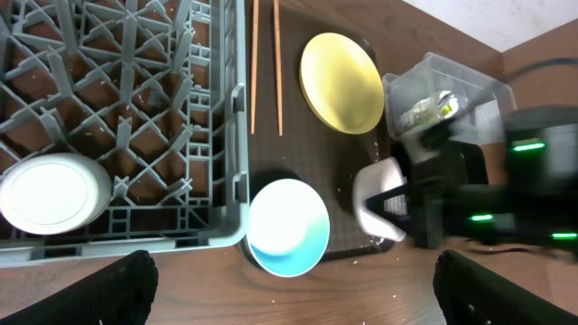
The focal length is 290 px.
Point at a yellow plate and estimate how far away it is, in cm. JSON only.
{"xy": [341, 87], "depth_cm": 52.0}
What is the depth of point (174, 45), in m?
0.370
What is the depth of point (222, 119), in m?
0.353
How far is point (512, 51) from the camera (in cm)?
90.6
